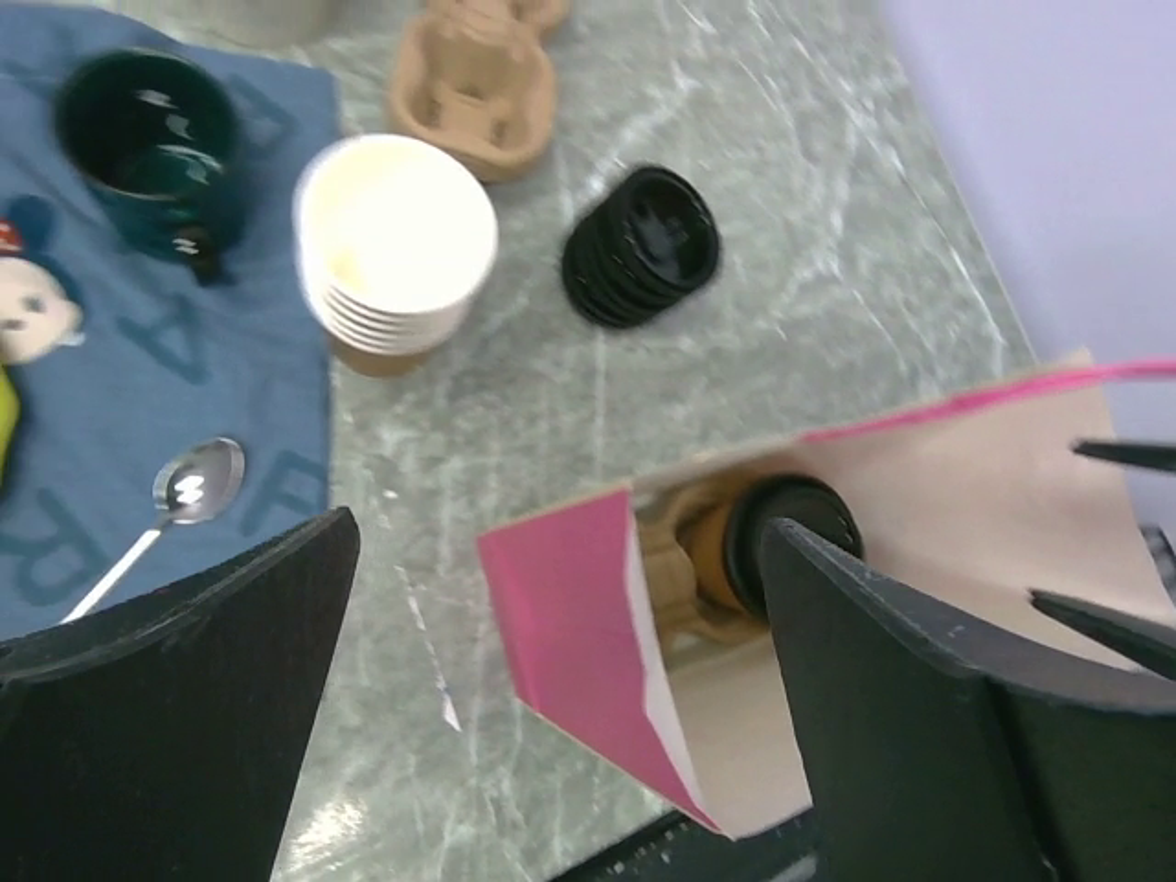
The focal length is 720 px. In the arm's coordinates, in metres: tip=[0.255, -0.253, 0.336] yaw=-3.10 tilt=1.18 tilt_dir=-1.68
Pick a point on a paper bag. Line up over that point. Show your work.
Paper bag: pixel (965, 487)
Where the gripper would land: (396, 606)
Error right in the image ≈ 0.250 m
Error up in the image ≈ 0.055 m
Image right, in the arm's axes = (cos(yaw), sin(yaw)) = (cos(-3.10), sin(-3.10)) = (-0.999, -0.042)
Image up, in the arm's axes = (-sin(yaw), cos(yaw)) = (0.042, -0.999)
Move = error right × image right + error up × image up = 0.250 × (-0.999, -0.042) + 0.055 × (0.042, -0.999) = (-0.247, -0.065) m
Target = tip + move = (0.255, -0.253) + (-0.247, -0.065) = (0.008, -0.318) m
Length of the move = √((-0.247)² + (-0.065)²) = 0.255 m
Lined up before the move (within 0.02 m)? 0.255 ≥ 0.02, so no
